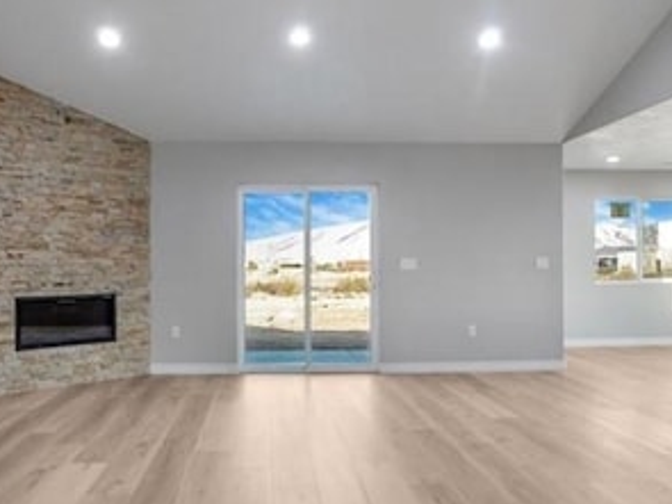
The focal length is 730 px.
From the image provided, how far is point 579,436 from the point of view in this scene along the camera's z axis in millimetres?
4949

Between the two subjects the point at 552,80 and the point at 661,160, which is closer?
the point at 552,80

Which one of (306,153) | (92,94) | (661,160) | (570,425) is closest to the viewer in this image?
(570,425)

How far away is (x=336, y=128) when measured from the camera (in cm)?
744

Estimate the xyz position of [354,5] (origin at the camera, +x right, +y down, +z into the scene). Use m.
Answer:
(0.12, -1.80, 5.42)

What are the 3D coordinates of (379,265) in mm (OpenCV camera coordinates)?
(442, 148, 7841)

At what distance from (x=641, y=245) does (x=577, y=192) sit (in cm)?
117

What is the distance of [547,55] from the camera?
6210 millimetres

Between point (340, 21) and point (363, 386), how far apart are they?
10.7ft

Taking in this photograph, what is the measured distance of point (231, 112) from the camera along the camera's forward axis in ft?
22.9

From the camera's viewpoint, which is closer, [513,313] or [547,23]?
[547,23]

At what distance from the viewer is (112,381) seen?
696 centimetres

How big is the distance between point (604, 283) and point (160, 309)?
6.06 meters

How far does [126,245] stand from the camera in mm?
7217

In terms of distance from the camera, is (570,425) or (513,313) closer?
(570,425)

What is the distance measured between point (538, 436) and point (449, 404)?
1.16 m

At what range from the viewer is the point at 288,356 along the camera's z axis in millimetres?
7780

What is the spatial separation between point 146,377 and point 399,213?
124 inches

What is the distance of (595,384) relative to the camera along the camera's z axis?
23.2ft

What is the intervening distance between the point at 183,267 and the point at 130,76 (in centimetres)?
213

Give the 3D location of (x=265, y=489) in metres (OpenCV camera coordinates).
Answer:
(-0.37, 1.21, 3.70)

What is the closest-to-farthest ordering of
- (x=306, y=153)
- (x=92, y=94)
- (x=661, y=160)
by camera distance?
(x=92, y=94) → (x=306, y=153) → (x=661, y=160)

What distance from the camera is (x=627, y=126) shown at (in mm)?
6977
